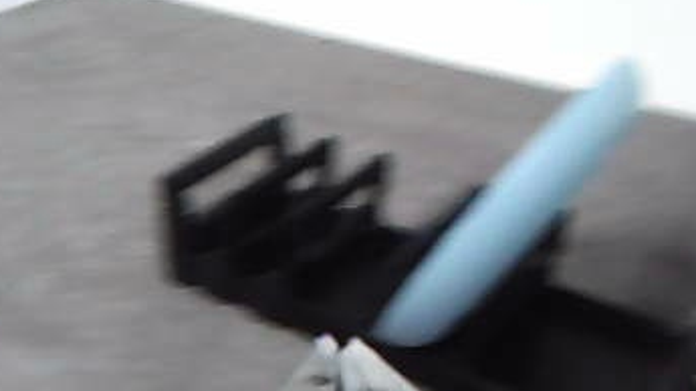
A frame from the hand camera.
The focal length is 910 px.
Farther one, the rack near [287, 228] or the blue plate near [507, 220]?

The rack is further.

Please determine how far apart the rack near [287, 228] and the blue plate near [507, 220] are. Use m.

That's roughly 0.164 meters.

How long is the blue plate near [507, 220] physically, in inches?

around 7.3 inches

